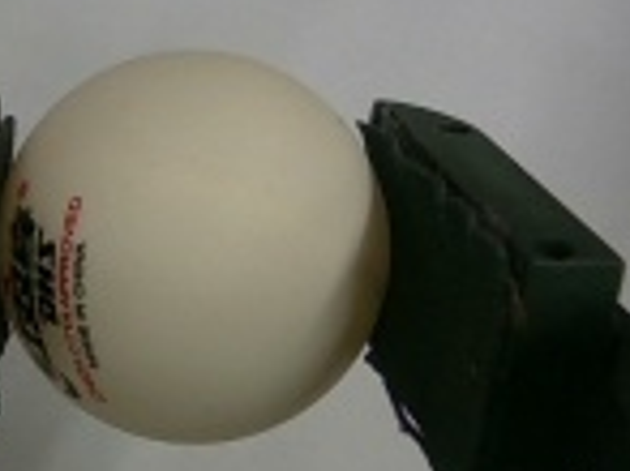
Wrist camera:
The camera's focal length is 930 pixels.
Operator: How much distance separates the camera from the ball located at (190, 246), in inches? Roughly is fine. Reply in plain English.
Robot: The photo places the ball located at (190, 246) at a depth of 3 in.
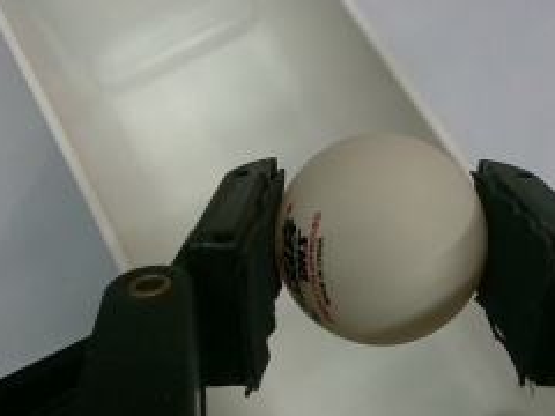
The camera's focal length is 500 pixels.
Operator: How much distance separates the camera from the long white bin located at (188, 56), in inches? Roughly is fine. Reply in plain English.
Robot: The photo places the long white bin located at (188, 56) at a depth of 10 in.
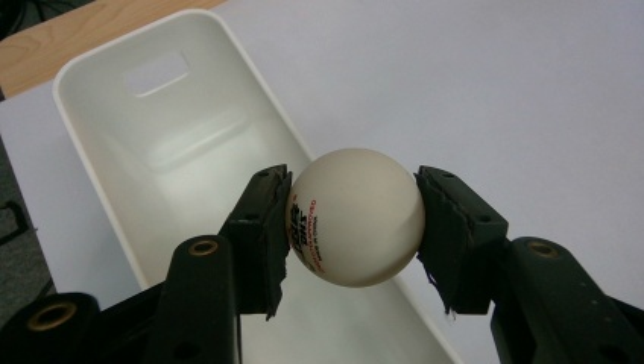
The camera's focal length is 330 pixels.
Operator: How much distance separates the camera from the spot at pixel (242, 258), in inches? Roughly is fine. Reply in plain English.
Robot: The photo places the spot at pixel (242, 258) at a depth of 3 in.
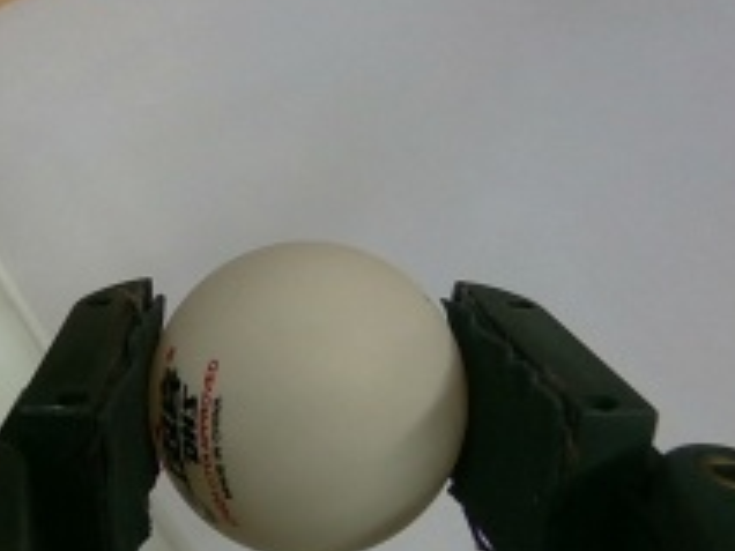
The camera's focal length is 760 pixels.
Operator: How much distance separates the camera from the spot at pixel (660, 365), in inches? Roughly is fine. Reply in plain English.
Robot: The photo places the spot at pixel (660, 365) at a depth of 12 in.
